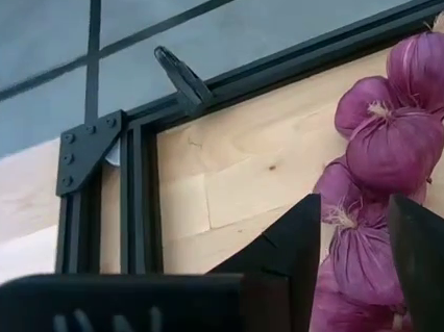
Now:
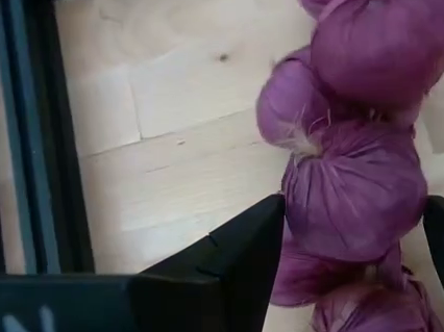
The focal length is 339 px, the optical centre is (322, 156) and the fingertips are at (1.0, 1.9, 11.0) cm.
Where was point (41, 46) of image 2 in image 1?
[147, 165]
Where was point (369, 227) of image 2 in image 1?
[389, 278]
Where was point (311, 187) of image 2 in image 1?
[349, 249]
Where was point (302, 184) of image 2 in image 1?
[343, 247]
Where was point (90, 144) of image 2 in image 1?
[171, 233]
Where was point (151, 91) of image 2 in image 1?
[219, 193]
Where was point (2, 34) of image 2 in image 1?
[125, 159]
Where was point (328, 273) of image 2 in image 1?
[364, 319]
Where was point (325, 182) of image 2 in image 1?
[359, 245]
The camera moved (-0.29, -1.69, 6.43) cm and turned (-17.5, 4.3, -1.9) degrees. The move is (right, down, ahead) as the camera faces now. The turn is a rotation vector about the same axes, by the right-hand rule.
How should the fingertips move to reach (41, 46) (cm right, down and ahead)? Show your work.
In image 1: (147, 165)
Lens distortion: small
Corrected for the turn = (147, 165) rotated by (17.5, -4.3, 1.9) degrees = (106, 50)
Parallax in x = 106 - 41 = 65 px
Pixels from centre = 106 - 322 = -216 px
Depth = (focal length · move right - pixels from centre · move ahead) / parallax = (339 · (-0.29) - (-216) · 6.43) / 65 = (-98.31 - (-1388.88)) / 65 = 1290.57 / 65 = 19.9 cm
Right of the camera ≈ -16.8 cm
Down from the camera ≈ -6.5 cm
From the fingertips = (right, down, depth) - fingertips = (-16.8, -6.5, 19.9) - (1.0, 1.9, 11.0) = (-17.8, -8.4, 8.9) cm
Between the fingers? no
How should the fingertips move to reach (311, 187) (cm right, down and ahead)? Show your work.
In image 1: (349, 249)
Lens distortion: small
Corrected for the turn = (349, 249) rotated by (17.5, -4.3, 1.9) degrees = (322, 143)
Parallax in y = 143 - 187 = -44 px
Pixels from centre = 143 - 156 = -13 px
Depth = (focal length · move down - pixels from centre · move ahead) / parallax = (339 · (-1.69) - (-13) · 6.43) / (-44) = (-572.91 - (-83.59)) / (-44) = -489.32 / (-44) = 11.1 cm
Right of the camera = (x - centre x) · depth / focal length = (311 - 322) · 11.1 / 339 = -0.4 cm
Down from the camera = (y - centre y) · depth / focal length = (187 - 156) · 11.1 / 339 = 1.0 cm
From the fingertips = (right, down, depth) - fingertips = (-0.4, 1.0, 11.1) - (1.0, 1.9, 11.0) = (-1.4, -0.9, 0.1) cm
Between the fingers? yes
